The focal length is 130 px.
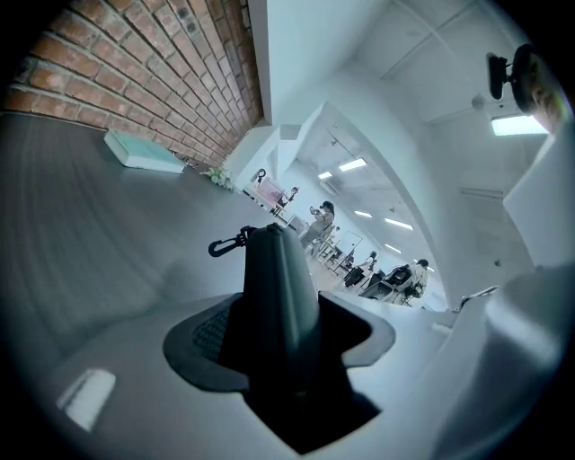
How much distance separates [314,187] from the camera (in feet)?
15.944

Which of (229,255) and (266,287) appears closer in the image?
(266,287)

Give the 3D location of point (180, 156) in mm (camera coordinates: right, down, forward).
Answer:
(-544, -367, 553)

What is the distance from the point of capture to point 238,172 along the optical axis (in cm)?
124.0

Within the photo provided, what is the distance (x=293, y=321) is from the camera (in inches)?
3.04

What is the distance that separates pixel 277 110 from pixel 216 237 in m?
1.258

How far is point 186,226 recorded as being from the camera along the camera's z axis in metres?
0.231

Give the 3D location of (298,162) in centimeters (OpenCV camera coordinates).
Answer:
(50.6, -239.5, 467.6)

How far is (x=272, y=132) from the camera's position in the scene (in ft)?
3.835

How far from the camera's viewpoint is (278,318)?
0.078m

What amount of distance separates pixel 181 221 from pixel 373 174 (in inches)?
170.71

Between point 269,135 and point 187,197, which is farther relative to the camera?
point 269,135

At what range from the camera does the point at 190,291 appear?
0.140 metres

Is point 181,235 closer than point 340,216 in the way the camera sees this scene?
Yes

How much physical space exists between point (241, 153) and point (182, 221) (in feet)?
3.982

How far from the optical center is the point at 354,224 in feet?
16.279

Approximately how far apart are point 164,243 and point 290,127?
1504mm
